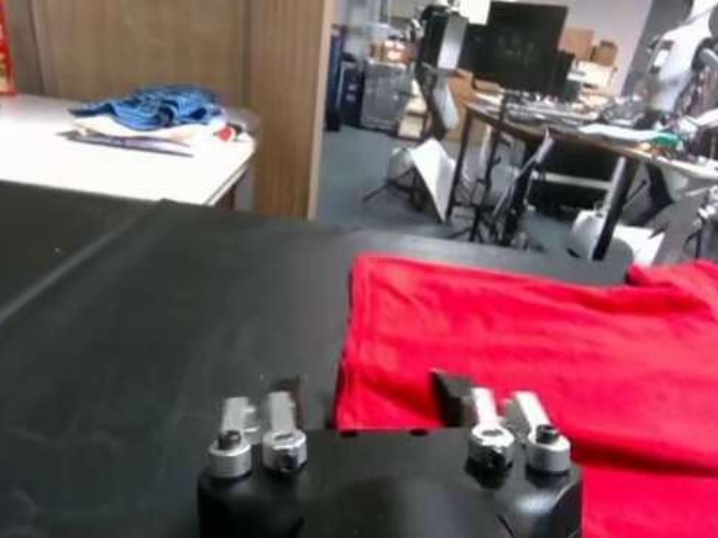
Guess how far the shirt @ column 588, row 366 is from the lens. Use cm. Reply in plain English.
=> Around 36.5cm.
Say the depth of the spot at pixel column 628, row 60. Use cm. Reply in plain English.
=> Depth: 649.3cm.
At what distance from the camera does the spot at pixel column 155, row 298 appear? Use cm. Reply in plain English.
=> It's roughly 37.2cm from the lens.
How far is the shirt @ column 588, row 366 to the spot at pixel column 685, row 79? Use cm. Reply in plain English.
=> The distance is about 270.6cm.
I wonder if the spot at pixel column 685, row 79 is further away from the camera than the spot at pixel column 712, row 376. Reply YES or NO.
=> YES
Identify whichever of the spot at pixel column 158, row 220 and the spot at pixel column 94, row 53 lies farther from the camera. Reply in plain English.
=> The spot at pixel column 94, row 53 is deeper.
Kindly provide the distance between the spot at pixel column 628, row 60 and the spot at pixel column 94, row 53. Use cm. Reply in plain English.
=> Best guess: 721.1cm.
